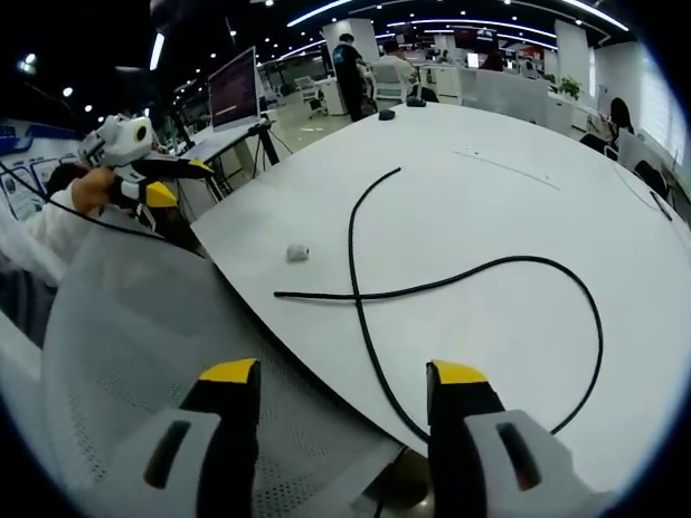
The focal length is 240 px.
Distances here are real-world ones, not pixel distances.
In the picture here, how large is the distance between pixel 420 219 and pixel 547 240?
0.743ft

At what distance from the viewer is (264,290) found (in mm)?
336

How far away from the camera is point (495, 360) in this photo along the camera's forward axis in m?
0.198

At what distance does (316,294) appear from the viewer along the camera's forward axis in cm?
30.5

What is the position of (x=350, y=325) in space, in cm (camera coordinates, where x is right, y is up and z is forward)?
(0.6, -7.8, 27.0)

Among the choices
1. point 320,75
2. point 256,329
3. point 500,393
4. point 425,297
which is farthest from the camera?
point 320,75

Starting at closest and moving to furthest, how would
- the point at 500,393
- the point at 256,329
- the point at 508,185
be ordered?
1. the point at 500,393
2. the point at 256,329
3. the point at 508,185

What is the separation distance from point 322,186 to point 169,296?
0.381 meters

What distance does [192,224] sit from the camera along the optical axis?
21.93 inches

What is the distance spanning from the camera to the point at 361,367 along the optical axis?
9.13 inches

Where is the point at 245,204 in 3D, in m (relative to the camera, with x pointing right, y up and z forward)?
(-0.249, 0.136, 0.541)

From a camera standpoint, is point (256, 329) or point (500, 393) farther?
point (256, 329)

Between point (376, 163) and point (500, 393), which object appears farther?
point (376, 163)

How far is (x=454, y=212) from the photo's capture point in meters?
0.364

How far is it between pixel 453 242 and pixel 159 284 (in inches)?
16.28

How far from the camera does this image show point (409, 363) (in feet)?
0.732

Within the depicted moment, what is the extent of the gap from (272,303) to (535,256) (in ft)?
1.290

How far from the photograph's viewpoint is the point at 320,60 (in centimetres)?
435.9

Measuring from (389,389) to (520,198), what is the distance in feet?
1.371

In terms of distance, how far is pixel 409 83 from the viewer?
208.4 cm

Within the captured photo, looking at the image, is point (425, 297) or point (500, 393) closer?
point (500, 393)

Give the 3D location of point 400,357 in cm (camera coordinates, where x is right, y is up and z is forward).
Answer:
(5.9, -10.5, 23.0)

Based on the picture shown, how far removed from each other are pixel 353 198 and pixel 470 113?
0.808m
